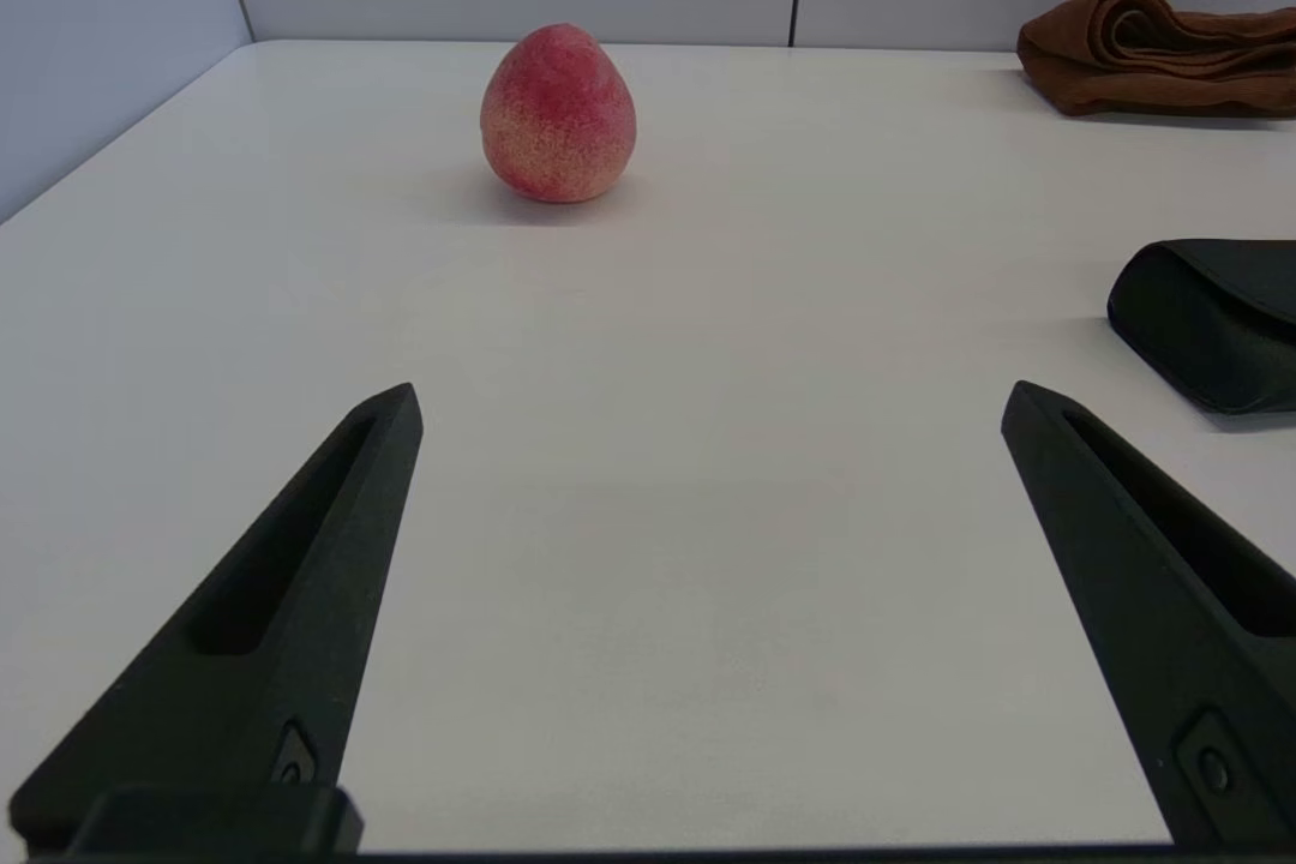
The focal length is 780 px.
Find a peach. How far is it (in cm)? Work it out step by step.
Pixel: (559, 112)
Edge pixels: (490, 165), (622, 77)
Span in the image = sqrt((622 - 490)^2 + (165 - 77)^2) = 159 px
Real span ≈ 7.4 cm
Distance = focal length * real span / span in the image = 780 * 7.4 / 159 = 36.3 cm
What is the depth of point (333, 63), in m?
0.560
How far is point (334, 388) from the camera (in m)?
0.281
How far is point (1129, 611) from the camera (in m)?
0.089
